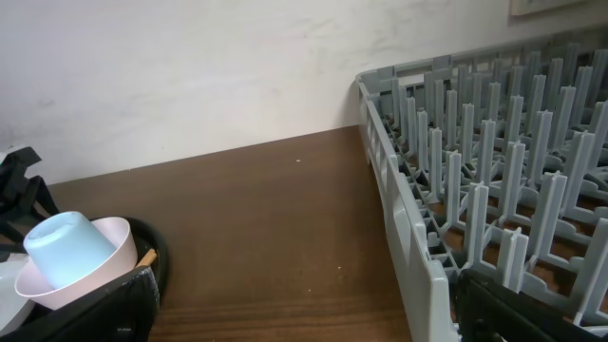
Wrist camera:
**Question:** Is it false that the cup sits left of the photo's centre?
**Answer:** no

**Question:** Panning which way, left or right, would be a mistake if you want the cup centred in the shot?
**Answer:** right

